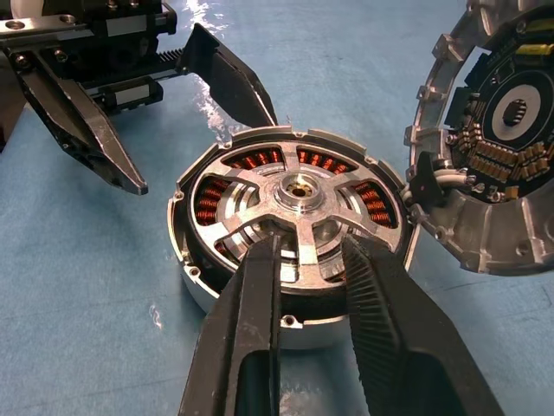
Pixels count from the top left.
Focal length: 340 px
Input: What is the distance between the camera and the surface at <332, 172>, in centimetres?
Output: Approx. 14.1 centimetres
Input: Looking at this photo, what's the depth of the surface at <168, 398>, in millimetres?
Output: Approx. 115 millimetres
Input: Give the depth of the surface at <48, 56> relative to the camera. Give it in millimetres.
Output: Approx. 134 millimetres
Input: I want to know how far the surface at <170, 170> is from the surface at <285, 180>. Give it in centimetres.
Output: Approx. 8.6 centimetres
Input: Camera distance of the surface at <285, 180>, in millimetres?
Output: Approx. 119 millimetres
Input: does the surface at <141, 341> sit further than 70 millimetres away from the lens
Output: Yes
